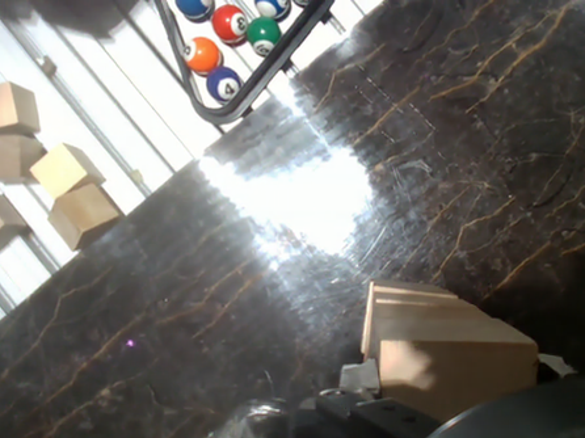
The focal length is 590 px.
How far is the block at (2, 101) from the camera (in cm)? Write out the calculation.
Actual size ≈ 3.2 cm
Edge pixels: (0, 85), (8, 131)
Apparent size = √((8 − 0)² + (131 − 85)²) = 47 px
Distance = focal length × actual size / apparent size = 590 × 3.2 / 47 = 40.2 cm
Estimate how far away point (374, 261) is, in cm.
43.2
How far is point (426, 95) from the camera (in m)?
0.433
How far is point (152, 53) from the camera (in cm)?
44.3
